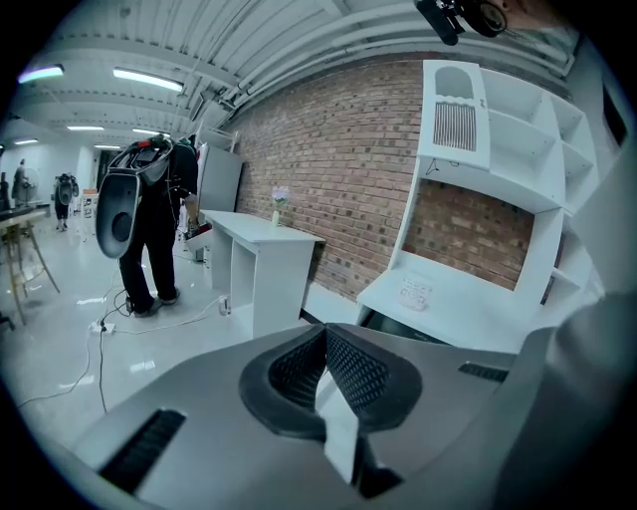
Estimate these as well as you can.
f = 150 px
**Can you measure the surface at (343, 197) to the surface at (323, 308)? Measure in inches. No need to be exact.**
34

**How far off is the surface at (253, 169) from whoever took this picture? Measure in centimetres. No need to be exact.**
166

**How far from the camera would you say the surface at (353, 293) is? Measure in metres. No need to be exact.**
1.05

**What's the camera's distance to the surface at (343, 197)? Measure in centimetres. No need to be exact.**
103

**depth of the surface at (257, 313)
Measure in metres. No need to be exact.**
0.82

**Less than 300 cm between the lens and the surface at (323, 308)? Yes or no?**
yes

